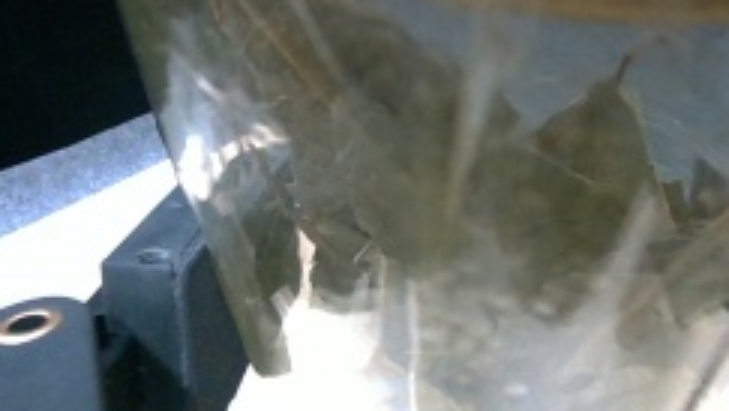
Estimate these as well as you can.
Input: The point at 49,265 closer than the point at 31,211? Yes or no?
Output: yes
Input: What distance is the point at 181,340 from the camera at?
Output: 7.4 centimetres
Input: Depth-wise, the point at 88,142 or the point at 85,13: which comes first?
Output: the point at 85,13
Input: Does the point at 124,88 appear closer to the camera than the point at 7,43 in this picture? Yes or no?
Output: no
